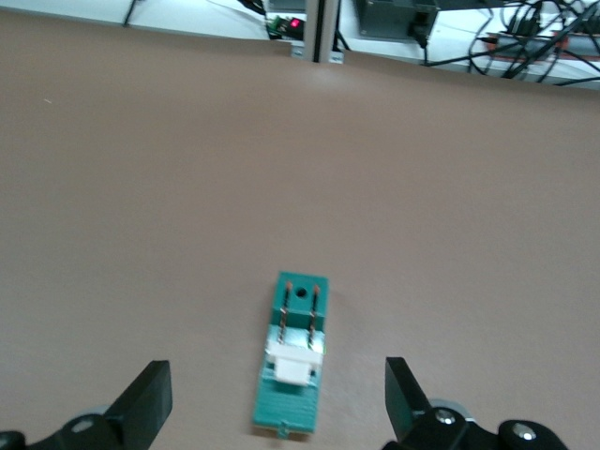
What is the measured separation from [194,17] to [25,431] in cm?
59.4

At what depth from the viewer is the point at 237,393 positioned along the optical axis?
0.899 ft

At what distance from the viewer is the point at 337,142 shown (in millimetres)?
439

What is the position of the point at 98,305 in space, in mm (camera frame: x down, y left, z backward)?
(64, 173, -306)

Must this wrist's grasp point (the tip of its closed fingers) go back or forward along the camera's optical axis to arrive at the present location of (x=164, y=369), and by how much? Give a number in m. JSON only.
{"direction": "back", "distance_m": 0.021}

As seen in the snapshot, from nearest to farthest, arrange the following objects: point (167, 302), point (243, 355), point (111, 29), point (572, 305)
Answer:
point (243, 355), point (167, 302), point (572, 305), point (111, 29)

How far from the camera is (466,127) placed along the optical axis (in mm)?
473

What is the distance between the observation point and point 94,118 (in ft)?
1.431

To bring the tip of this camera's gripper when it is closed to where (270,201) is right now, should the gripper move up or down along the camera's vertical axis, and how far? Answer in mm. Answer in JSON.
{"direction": "up", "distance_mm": 92}

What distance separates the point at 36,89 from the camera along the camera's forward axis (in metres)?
0.460

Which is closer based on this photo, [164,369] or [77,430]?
[77,430]

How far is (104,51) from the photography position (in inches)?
20.34

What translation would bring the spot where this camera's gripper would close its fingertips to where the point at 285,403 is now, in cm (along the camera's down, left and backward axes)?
(5.7, 0.2, -8.2)

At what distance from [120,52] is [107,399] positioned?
470 millimetres

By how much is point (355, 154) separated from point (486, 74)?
0.307 metres

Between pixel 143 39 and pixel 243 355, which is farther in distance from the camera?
pixel 143 39

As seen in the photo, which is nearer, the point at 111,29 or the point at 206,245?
the point at 206,245

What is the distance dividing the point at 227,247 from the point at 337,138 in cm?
19.8

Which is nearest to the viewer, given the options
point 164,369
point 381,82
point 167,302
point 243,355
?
point 164,369

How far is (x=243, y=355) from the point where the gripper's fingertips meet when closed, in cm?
13.7

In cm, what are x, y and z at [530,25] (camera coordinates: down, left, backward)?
(-31.9, -35.7, -56.6)

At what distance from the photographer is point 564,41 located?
1.903 feet

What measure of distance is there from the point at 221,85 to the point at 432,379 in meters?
0.428

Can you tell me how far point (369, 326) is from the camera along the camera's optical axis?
31.1 cm

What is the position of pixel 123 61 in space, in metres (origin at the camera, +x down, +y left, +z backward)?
(-0.236, 0.252, -0.506)

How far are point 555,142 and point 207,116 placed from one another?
44.9 centimetres

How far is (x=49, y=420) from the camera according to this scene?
0.255 metres
